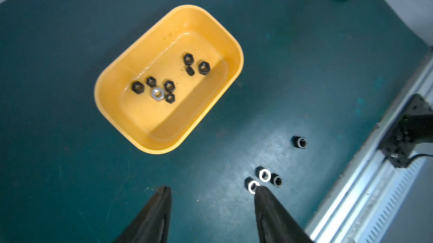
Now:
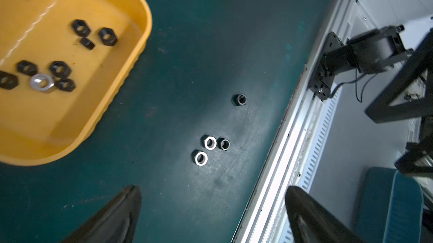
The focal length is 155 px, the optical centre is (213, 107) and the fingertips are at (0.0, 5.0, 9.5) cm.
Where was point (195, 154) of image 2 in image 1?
[249, 181]
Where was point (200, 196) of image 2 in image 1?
[245, 222]
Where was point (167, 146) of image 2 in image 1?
[227, 166]
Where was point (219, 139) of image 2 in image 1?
[273, 175]
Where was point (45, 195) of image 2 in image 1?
[138, 174]
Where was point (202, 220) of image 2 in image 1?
out of view
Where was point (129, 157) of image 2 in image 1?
[197, 165]
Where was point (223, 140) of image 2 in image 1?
[277, 176]
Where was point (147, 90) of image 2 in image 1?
[221, 114]
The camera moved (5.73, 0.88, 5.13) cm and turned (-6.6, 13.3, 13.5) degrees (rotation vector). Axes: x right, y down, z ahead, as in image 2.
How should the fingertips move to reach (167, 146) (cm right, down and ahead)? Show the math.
Same point in image 1: (227, 166)
Lens distortion: small
Corrected for the turn = (227, 166) rotated by (6.6, -13.3, -13.5) degrees = (202, 146)
Disparity in x = 202 - 167 = 35 px
Pixels from centre = 202 - 213 = -11 px
Depth = (focal length · move right - pixels from centre · move ahead) / disparity = (155 · 5.73 - (-11) · 5.13) / 35 = (888.15 - (-56.43)) / 35 = 944.58 / 35 = 27.0 cm
Right of the camera ≈ -8.1 cm
Down from the camera ≈ 6.4 cm
From the fingertips = (right, down, depth) - fingertips = (-8.1, 6.4, 27.0) - (0.0, 5.0, 9.5) = (-8.1, 1.4, 17.5) cm
Between the fingers? no
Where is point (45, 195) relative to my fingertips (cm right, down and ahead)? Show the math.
Same point in image 1: (138, 174)
Lens distortion: small
Corrected for the turn = (138, 174) rotated by (6.6, -13.3, -13.5) degrees = (112, 182)
Disparity in x = 112 - 45 = 67 px
Pixels from centre = 112 - 213 = -101 px
Depth = (focal length · move right - pixels from centre · move ahead) / disparity = (155 · 5.73 - (-101) · 5.13) / 67 = (888.15 - (-518.13)) / 67 = 1406.28 / 67 = 21.0 cm
Right of the camera ≈ -22.8 cm
Down from the camera ≈ 11.3 cm
From the fingertips = (right, down, depth) - fingertips = (-22.8, 11.3, 21.0) - (0.0, 5.0, 9.5) = (-22.8, 6.3, 11.5) cm
Between the fingers? no
